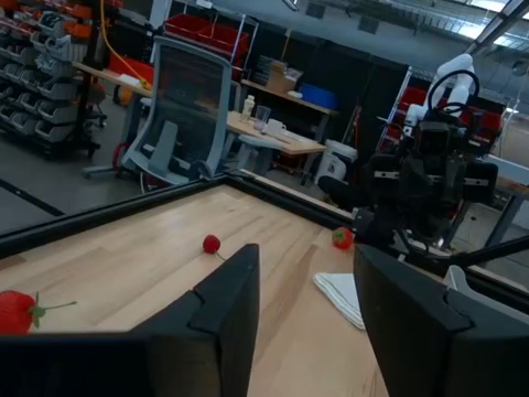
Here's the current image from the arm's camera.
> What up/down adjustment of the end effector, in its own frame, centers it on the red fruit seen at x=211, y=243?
Shift 17.2 cm down.
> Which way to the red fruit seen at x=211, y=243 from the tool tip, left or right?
The answer is left.
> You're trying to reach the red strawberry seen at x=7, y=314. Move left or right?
I'd say left.
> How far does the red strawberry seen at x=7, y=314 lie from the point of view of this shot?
Around 26.7 cm.
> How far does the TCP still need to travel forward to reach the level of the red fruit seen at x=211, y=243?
Estimated 35.8 cm.
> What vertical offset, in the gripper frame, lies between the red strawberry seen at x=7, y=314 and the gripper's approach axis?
Shift 11.7 cm down to line up.
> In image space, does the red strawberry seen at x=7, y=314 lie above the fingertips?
No.
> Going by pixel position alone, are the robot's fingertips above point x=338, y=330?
Yes.
